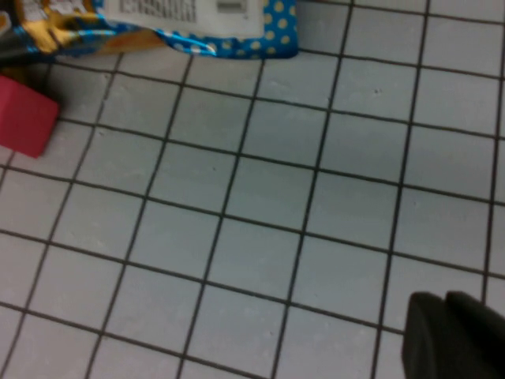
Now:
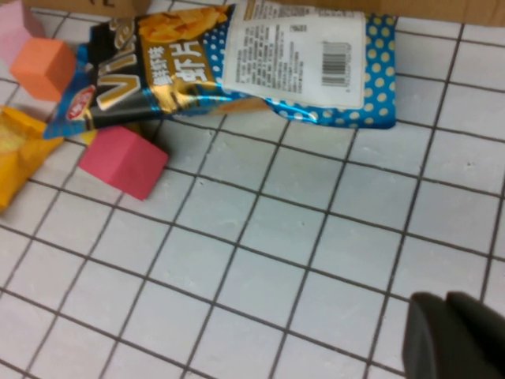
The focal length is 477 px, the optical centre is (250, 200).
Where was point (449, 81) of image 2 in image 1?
[353, 4]
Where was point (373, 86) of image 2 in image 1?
[272, 11]
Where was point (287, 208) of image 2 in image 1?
[196, 153]
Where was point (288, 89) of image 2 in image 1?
[181, 18]
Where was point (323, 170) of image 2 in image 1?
[231, 109]
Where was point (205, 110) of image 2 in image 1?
[91, 48]
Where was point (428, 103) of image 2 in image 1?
[335, 29]
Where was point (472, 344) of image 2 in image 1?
on the gripper
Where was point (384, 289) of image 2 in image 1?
[299, 228]
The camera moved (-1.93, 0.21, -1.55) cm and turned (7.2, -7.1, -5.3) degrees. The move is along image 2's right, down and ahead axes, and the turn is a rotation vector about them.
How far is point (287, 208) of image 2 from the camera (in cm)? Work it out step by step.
In image 1: (196, 153)
Lens distortion: small
With the camera's turn undone = (196, 153) rotated by (-7.2, 7.1, 5.3) degrees = (257, 211)
Disparity in x = 257 - 287 = -30 px
Pixels from centre = 257 - 250 = 7 px
Depth = (focal length * move right - pixels from centre * move ahead) / disparity = (477 * (-1.93) - 7 * (-1.55)) / (-30) = (-920.61 - (-10.85)) / (-30) = -909.76 / (-30) = 30.3 cm
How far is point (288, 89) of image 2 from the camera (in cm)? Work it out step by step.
In image 1: (181, 18)
Lens distortion: small
With the camera's turn undone = (181, 18) rotated by (-7.2, 7.1, 5.3) degrees = (256, 82)
Disparity in x = 256 - 288 = -32 px
Pixels from centre = 256 - 250 = 6 px
Depth = (focal length * move right - pixels from centre * move ahead) / disparity = (477 * (-1.93) - 6 * (-1.55)) / (-32) = (-920.61 - (-9.3)) / (-32) = -911.31 / (-32) = 28.5 cm
